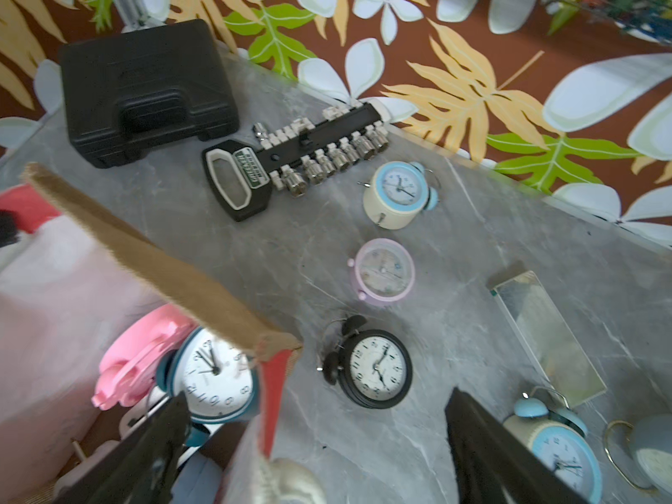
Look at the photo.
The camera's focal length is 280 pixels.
- Give me the depth of the spot at pixel (0, 202). Report lengths in centimeters. Number only.
= 15.3
- From where the camera stands, is the spot at pixel (132, 403) or the spot at pixel (607, 314) closer?
= spot at pixel (132, 403)
- Assess if the spot at pixel (254, 22) is at a larger distance from the camera than the spot at pixel (166, 241).
= yep
- depth of the spot at pixel (471, 96)
Report lengths in centimeters. Number only.
= 45.2
- how far away is the spot at pixel (565, 271) from the camera in this shot
Report lengths in centimeters. Number only.
= 47.3
- How far is the spot at pixel (166, 241) away from the spot at pixel (0, 202) (centimeters)? Number only.
= 23.7
